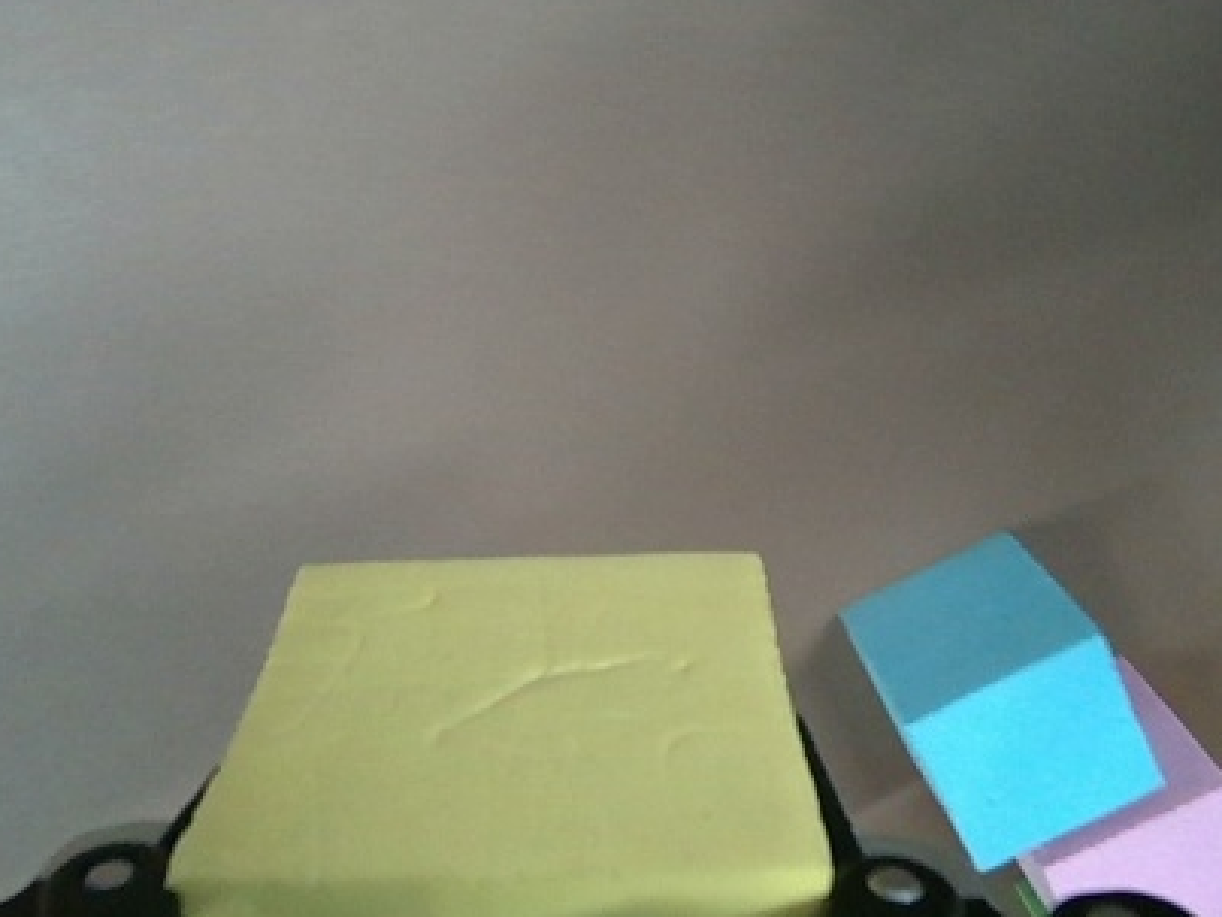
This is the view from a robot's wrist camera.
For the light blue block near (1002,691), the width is 6 cm.
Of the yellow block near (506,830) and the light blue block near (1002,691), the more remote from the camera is the light blue block.
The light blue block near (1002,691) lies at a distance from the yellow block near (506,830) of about 23 cm.
